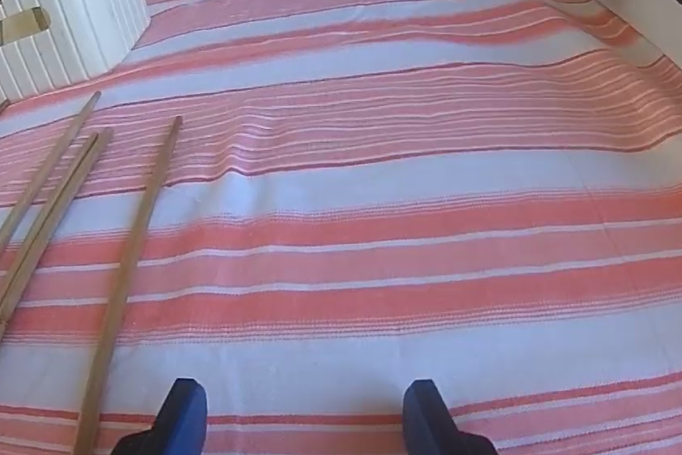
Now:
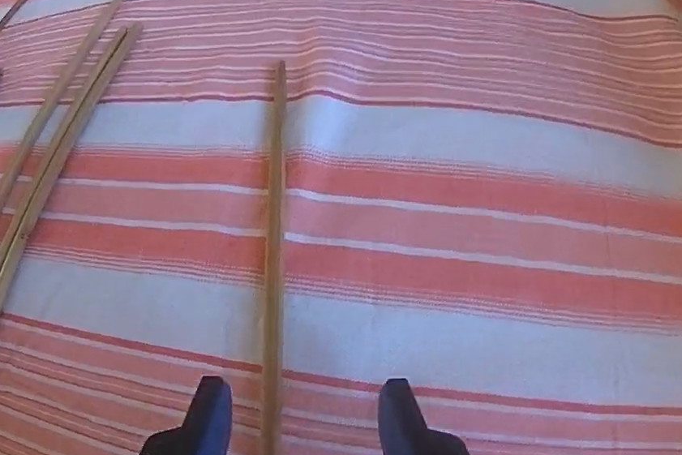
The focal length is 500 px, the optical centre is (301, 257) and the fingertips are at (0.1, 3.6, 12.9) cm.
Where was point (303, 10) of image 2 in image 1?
[268, 100]
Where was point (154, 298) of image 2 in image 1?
[151, 369]
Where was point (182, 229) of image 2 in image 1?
[175, 298]
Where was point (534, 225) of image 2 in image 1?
[537, 236]
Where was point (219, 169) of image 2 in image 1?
[207, 240]
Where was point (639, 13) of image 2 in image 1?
[577, 53]
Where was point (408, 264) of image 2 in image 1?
[423, 293]
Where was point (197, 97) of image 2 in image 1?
[176, 182]
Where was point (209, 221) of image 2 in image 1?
[204, 286]
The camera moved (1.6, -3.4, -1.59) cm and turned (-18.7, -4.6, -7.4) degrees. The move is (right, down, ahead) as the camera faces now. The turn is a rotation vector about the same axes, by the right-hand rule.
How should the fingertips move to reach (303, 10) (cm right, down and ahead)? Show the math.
Same point in image 1: (268, 100)
Lens distortion: too large to triangulate
Depth ≈ 22.2 cm
Right of the camera ≈ 0.1 cm
Down from the camera ≈ -12.0 cm
From the fingertips = (right, down, depth) - fingertips = (0.1, -12.0, 22.2) - (0.1, 3.6, 12.9) = (0.0, -15.6, 9.3) cm
Between the fingers? no
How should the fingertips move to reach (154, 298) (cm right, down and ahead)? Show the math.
Same point in image 1: (151, 369)
Lens distortion: small
Corrected for the turn = (151, 369) rotated by (18.7, 4.6, 7.4) degrees = (193, 187)
Parallax in y = 187 - 298 = -111 px
Pixels from centre = 187 - 257 = -70 px
Depth = (focal length · move down - pixels from centre · move ahead) / parallax = (500 · (-3.4) - (-70) · (-1.59)) / (-111) = (-1700 - 111.3) / (-111) = -1811.3 / (-111) = 16.3 cm
Right of the camera ≈ -5.0 cm
Down from the camera ≈ 1.4 cm
From the fingertips = (right, down, depth) - fingertips = (-5.0, 1.4, 16.3) - (0.1, 3.6, 12.9) = (-5.1, -2.2, 3.4) cm
Between the fingers? no
